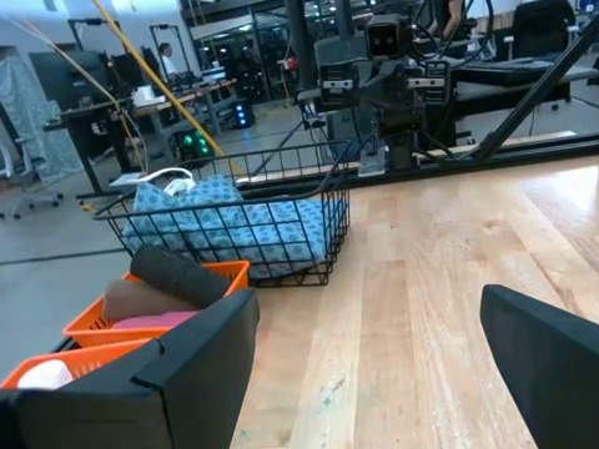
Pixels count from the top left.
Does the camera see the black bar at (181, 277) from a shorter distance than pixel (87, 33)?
Yep.
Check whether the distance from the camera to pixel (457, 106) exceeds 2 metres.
Nope.
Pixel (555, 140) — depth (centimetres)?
71.2
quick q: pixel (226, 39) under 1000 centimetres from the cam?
Yep.
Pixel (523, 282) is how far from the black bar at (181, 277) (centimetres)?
35.1
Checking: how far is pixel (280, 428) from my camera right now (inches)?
12.2
